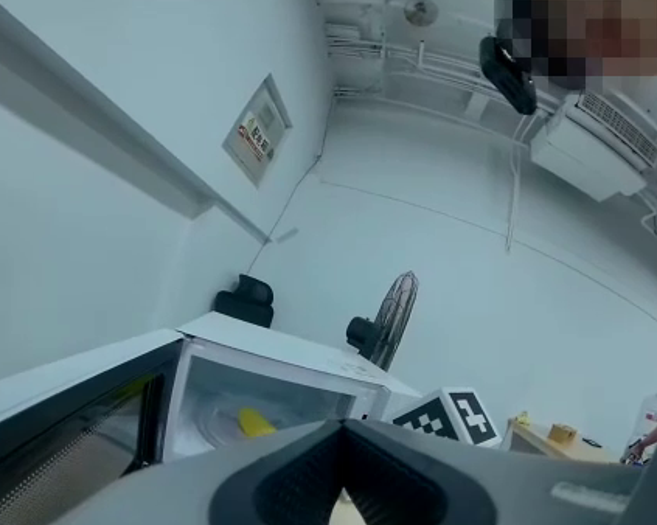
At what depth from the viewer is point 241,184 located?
4.290ft

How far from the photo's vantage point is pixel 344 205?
1898mm

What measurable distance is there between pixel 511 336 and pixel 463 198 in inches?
45.80

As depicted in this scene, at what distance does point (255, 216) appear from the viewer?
1.525 meters

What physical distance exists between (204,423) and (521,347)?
6.723 feet

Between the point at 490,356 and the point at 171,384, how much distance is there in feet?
6.280

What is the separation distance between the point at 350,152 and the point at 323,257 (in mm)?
971

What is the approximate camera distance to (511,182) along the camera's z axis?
68.61 inches

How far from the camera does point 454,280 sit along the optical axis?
1.618m

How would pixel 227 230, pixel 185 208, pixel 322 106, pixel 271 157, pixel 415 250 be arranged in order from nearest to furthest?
1. pixel 185 208
2. pixel 227 230
3. pixel 271 157
4. pixel 415 250
5. pixel 322 106

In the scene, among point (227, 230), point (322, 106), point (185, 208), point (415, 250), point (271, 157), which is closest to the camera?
point (185, 208)

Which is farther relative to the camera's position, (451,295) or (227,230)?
(451,295)

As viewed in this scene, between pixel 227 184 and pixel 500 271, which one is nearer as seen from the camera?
pixel 227 184

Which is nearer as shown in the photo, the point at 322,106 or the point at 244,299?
the point at 244,299

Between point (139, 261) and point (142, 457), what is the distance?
1.001 meters

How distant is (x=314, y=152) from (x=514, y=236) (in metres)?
1.827

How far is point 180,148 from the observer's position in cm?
86.2

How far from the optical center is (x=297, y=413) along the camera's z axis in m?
0.540

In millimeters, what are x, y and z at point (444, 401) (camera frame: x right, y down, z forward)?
(99, 114, 161)

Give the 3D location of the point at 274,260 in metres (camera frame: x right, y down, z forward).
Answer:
(-0.431, -0.025, 1.854)

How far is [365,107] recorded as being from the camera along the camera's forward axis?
210.3 centimetres

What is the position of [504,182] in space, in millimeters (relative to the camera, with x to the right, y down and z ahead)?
(1501, -756, 1754)

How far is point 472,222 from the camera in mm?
1708
